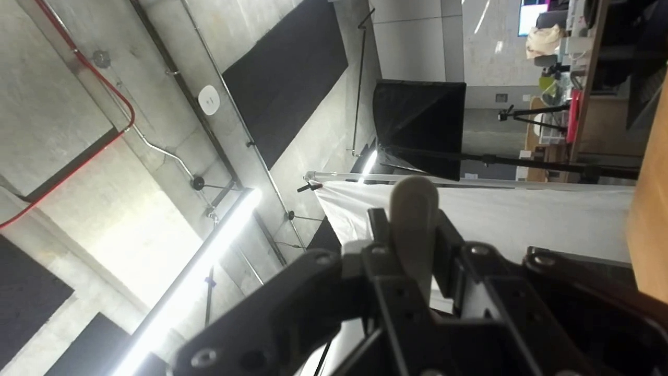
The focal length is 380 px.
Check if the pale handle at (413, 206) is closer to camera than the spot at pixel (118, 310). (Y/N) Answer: Y.
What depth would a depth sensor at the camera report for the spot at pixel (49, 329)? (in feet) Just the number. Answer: 7.7
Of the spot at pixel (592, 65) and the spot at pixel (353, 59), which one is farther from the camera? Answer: spot at pixel (353, 59)
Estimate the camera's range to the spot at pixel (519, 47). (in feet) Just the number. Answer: 15.6
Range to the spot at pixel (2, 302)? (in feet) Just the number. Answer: 6.5
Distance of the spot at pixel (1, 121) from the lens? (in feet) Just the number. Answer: 6.5
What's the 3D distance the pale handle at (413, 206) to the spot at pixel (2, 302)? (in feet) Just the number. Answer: 8.5
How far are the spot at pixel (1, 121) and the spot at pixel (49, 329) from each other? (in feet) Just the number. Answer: 4.1
